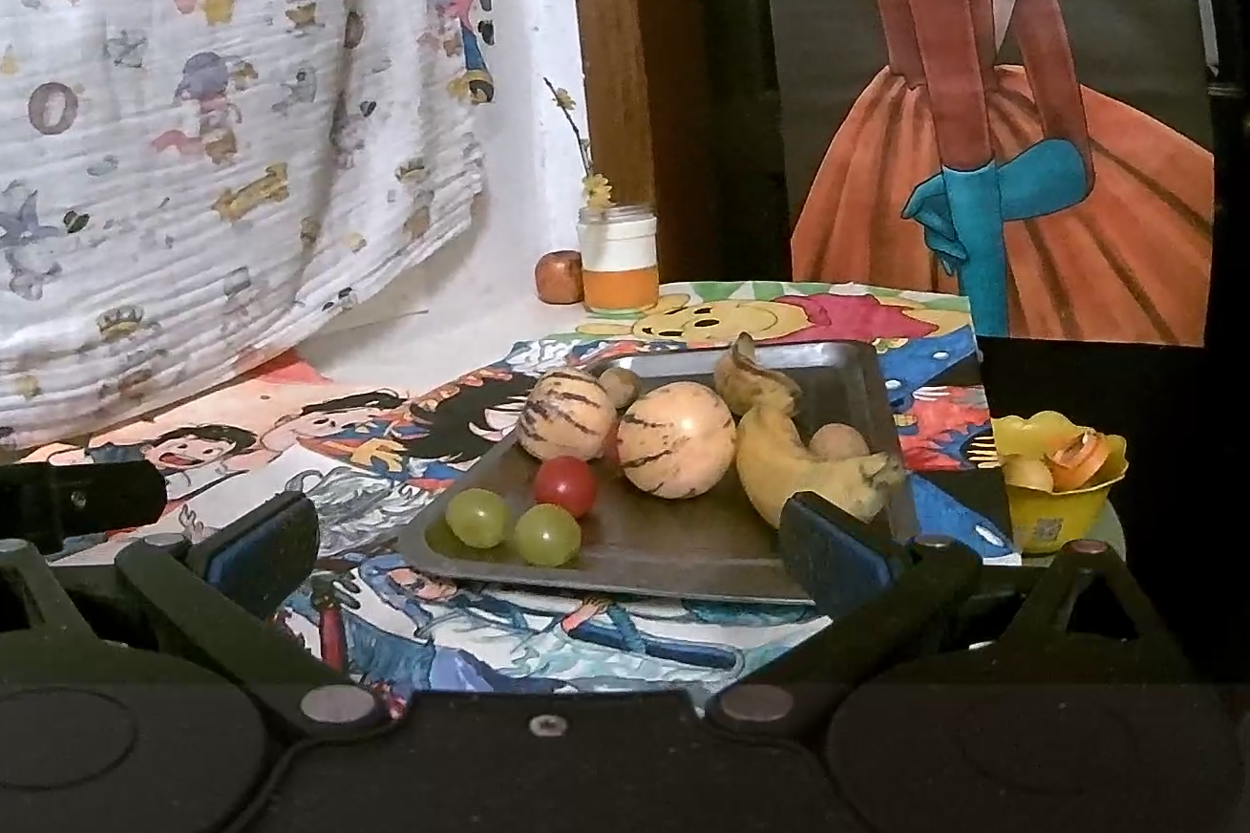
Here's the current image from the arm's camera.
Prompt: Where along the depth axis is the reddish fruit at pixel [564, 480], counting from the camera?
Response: 30.7cm

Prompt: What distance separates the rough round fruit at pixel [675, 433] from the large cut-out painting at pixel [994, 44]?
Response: 75.0cm

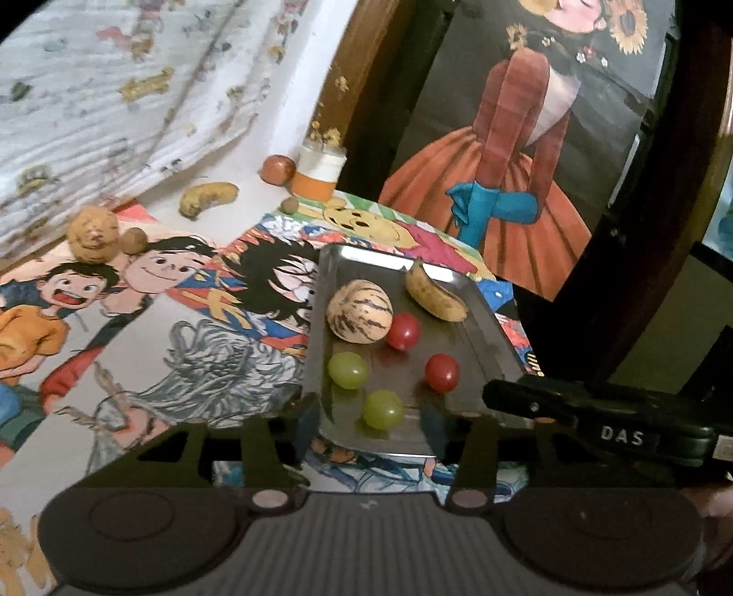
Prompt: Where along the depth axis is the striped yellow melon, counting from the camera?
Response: 25.7cm

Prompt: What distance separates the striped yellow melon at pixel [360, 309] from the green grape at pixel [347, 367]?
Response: 4.9cm

